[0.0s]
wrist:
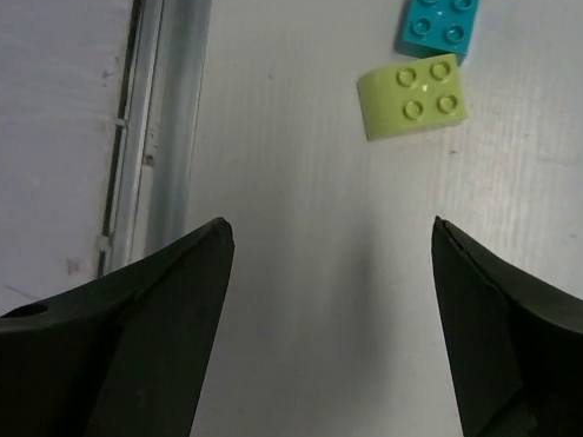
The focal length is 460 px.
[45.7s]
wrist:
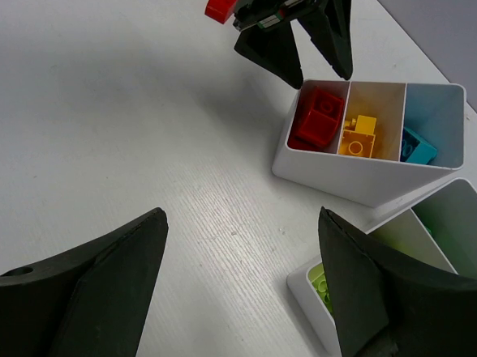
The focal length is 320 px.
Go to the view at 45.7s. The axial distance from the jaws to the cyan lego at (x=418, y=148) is 135 mm.
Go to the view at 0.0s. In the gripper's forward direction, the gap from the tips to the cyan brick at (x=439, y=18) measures 115 mm.
